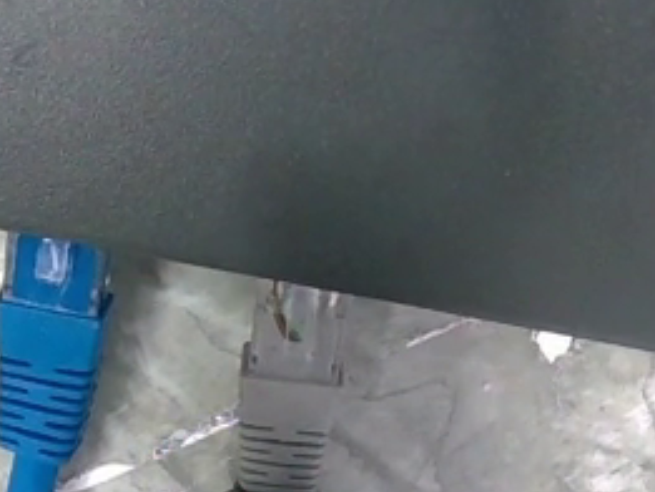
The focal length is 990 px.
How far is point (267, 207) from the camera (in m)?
0.107
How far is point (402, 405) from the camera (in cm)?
14.4
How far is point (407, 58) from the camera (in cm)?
9.9
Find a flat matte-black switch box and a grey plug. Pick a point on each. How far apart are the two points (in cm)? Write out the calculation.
Flat matte-black switch box: at (340, 21), depth: about 9.7 cm
Grey plug: at (292, 395), depth: about 12.8 cm
Offset across the image: about 3.7 cm
Depth offset = 12.8 - 9.7 = 3.1 cm
Distance = sqrt(offset across the image^2 + depth offset^2) = sqrt(3.7^2 + 3.1^2) = 4.8 cm
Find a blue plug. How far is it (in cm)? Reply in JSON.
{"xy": [51, 337], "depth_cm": 12.7}
